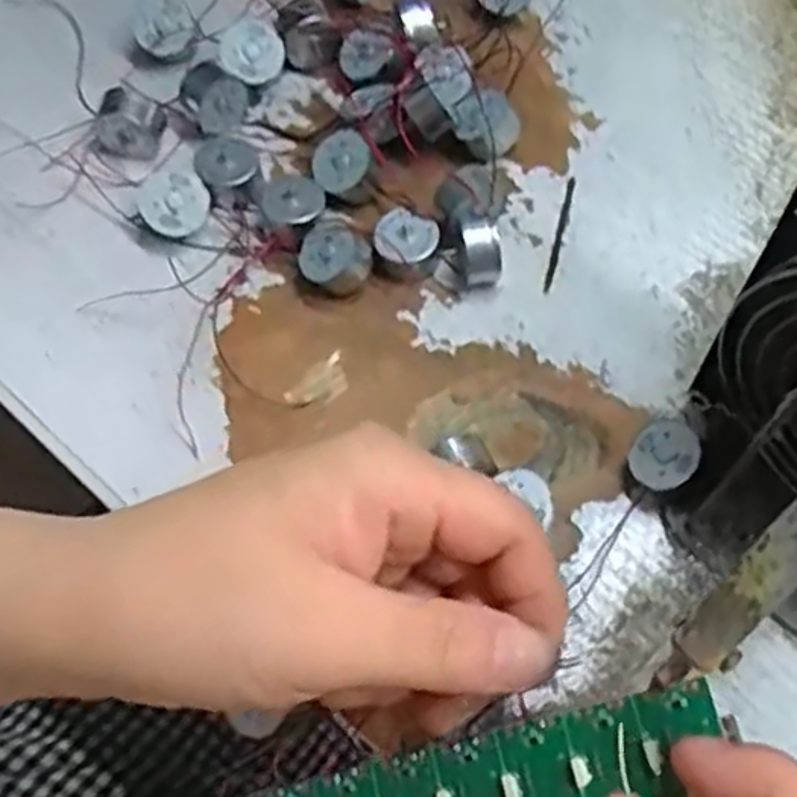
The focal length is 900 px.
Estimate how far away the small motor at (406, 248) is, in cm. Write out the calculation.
Opposite edges: (407, 209), (407, 280)
Physical size: about 2.6 cm
Size in pixels = 280 - 209 = 71 px
Depth = focal length * physical size / size in pixels = 900 * 2.6 / 71 = 33.0 cm
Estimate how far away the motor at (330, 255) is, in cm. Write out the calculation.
Opposite edges: (297, 261), (372, 261)
Physical size: about 2.7 cm
Size in pixels = 372 - 297 = 75 px
Depth = focal length * physical size / size in pixels = 900 * 2.7 / 75 = 32.4 cm
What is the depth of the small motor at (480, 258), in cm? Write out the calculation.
Opposite edges: (475, 219), (483, 288)
Physical size: about 2.5 cm
Size in pixels = sqrt((483 - 475)^2 + (288 - 219)^2) = 69 px
Depth = focal length * physical size / size in pixels = 900 * 2.5 / 69 = 32.6 cm
